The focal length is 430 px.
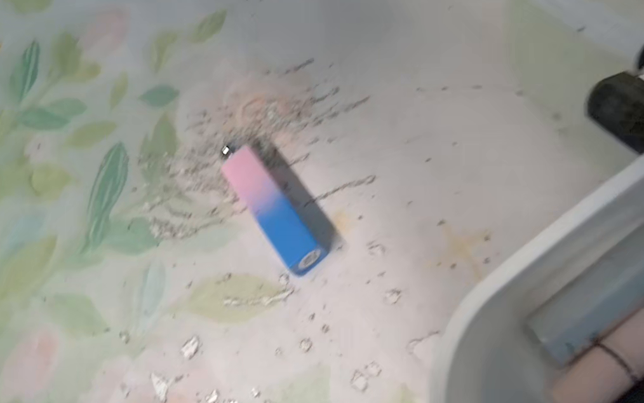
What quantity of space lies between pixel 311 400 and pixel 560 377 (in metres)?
0.111

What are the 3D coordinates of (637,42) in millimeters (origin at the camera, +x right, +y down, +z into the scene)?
(164, -76, 219)

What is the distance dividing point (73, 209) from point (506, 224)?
0.257 meters

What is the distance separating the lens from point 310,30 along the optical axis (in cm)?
27.7

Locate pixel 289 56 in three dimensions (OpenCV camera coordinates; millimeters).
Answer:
(-19, -83, 274)

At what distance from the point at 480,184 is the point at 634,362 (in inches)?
3.84

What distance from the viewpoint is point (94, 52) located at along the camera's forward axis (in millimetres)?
321

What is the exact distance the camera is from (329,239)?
0.227 m

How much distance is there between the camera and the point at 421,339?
0.198 meters

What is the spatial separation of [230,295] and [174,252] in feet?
0.145

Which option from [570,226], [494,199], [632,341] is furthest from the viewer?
[494,199]

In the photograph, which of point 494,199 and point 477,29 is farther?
point 477,29

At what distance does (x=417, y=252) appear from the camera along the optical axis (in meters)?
0.212

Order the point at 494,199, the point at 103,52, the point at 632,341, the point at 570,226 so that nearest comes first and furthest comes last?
the point at 570,226
the point at 632,341
the point at 494,199
the point at 103,52

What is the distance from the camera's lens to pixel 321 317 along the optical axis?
0.701 ft

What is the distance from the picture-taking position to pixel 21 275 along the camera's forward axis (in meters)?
0.273

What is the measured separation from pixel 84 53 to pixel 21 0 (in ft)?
0.304

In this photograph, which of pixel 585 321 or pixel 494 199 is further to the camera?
pixel 494 199

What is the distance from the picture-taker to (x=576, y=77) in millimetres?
221

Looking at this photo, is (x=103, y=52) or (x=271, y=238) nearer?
(x=271, y=238)

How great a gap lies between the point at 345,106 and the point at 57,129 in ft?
0.662

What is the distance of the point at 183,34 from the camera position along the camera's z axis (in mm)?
303

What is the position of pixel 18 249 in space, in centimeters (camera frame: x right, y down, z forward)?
(-19.1, 2.9, 28.0)
